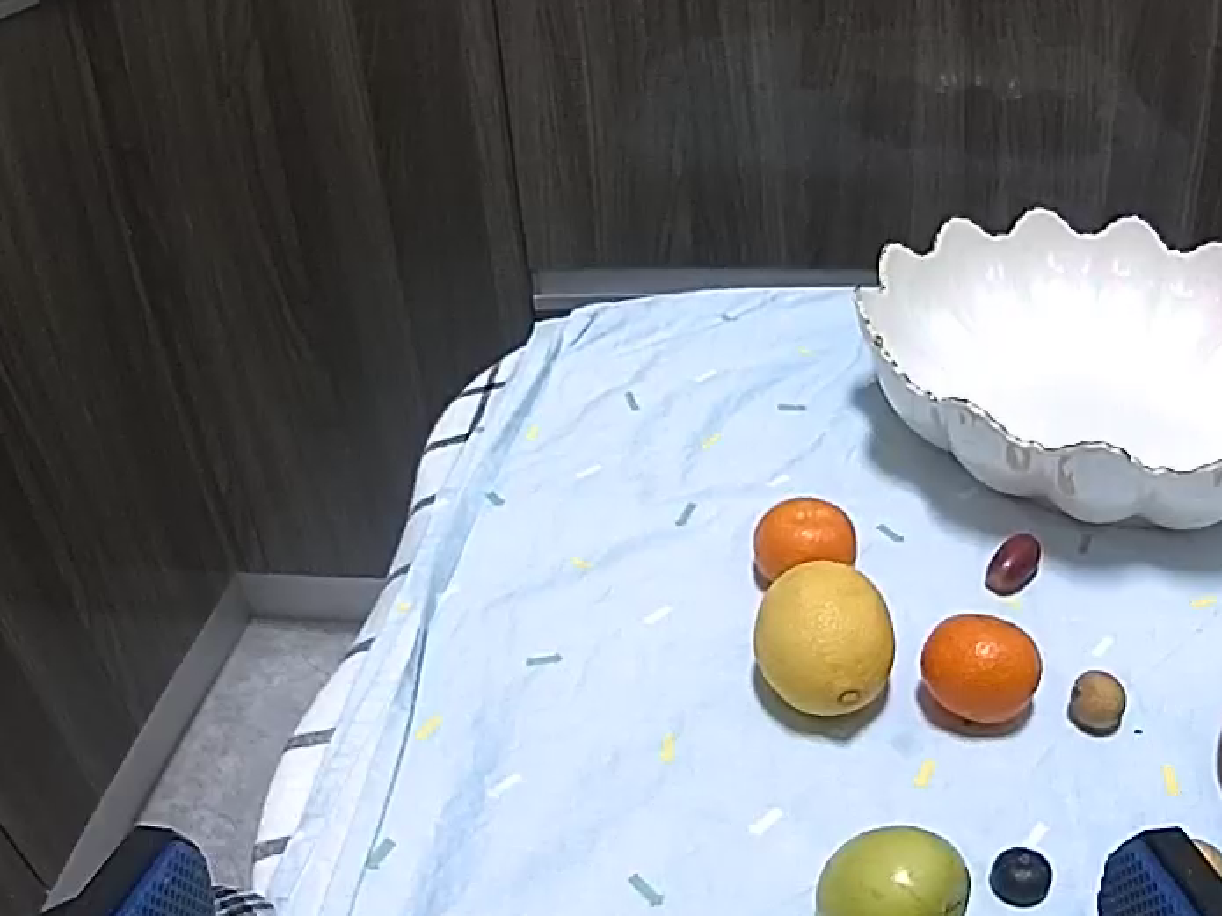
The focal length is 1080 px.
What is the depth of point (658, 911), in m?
0.35
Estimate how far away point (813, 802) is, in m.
0.38
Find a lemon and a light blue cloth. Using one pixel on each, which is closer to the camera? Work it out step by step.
Lemon: at (820, 623), depth ≈ 39.1 cm
Light blue cloth: at (545, 901), depth ≈ 34.9 cm
Comparison: 34.9 < 39.1
Closer: light blue cloth
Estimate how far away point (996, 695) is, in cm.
38.6
